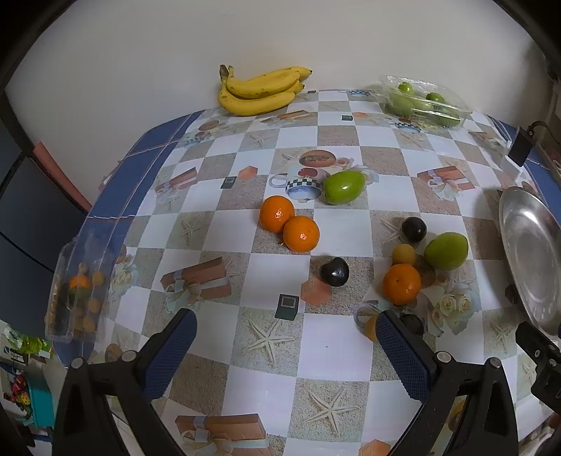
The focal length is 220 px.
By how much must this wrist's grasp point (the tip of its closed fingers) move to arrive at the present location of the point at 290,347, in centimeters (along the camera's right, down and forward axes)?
(0.6, 5.6, 4.9)

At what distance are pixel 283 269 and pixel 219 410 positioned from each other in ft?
0.52

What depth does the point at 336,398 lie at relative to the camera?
149mm

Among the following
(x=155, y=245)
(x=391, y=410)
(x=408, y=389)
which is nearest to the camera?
(x=408, y=389)

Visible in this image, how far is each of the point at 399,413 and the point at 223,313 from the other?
200 millimetres

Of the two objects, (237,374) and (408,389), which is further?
(237,374)

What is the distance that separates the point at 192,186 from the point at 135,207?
5.34 inches

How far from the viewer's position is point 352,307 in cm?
18.6

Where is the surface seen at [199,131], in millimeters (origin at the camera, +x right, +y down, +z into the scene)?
(-191, -262, 410)

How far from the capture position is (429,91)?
0.30 metres

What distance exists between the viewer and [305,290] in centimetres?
20.4

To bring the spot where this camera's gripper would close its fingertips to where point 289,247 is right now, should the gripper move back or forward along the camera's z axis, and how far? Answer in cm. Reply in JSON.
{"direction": "forward", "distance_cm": 7.8}

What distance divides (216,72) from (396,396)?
676 mm

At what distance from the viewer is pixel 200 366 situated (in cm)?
18.3

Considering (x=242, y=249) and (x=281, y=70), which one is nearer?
(x=242, y=249)

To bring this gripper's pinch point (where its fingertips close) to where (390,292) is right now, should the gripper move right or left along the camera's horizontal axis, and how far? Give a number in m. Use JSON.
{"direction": "right", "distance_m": 0.091}

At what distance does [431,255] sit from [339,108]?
1.103 ft

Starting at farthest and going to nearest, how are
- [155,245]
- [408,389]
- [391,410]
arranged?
[155,245] > [391,410] > [408,389]

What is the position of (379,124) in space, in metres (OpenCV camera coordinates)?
(0.166, -0.214, 0.306)

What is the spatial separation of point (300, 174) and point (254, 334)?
207 millimetres

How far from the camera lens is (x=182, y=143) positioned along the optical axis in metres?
0.40

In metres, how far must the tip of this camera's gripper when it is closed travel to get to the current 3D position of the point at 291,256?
0.10

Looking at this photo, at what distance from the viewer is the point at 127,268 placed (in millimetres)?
263

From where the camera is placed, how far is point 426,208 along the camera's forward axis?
219mm

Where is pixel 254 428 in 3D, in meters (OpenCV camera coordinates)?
(-0.027, 0.163, 0.142)

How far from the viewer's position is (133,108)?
17.95 inches
